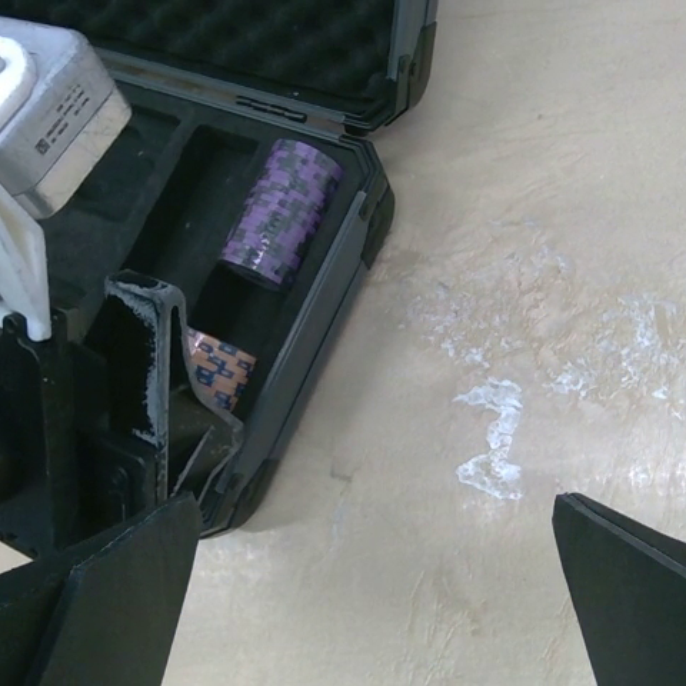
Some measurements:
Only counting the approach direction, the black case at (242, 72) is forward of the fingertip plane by 268 mm.
